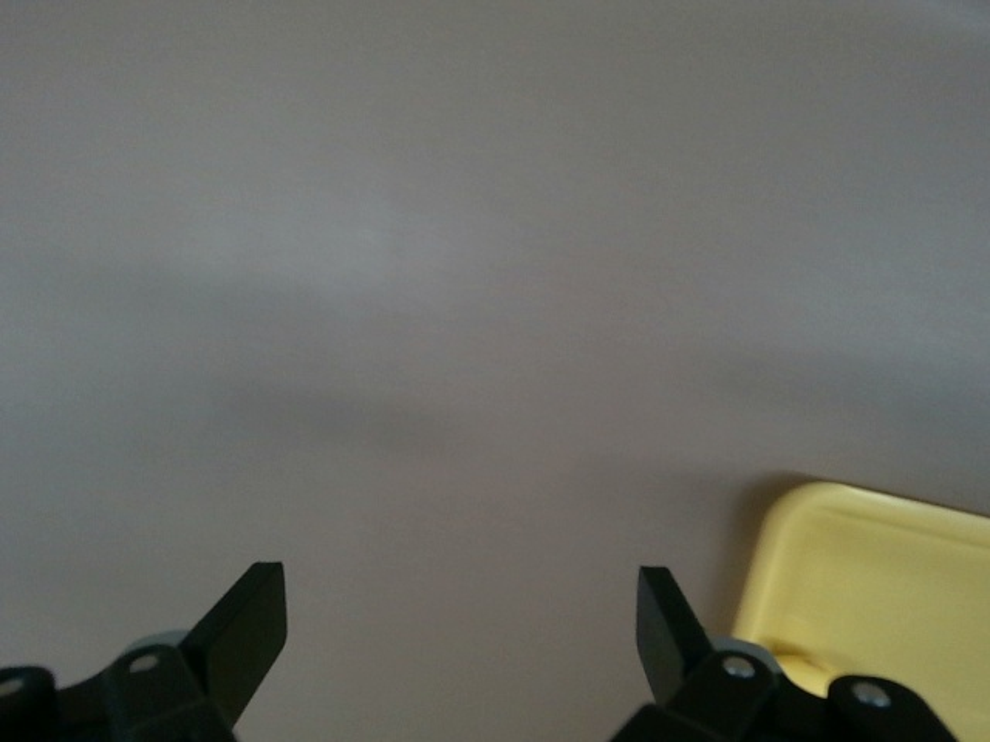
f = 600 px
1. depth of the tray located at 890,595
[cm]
37.6 cm
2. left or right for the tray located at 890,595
right
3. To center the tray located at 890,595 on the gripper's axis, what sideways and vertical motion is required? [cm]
25.7 cm right; 9.5 cm down
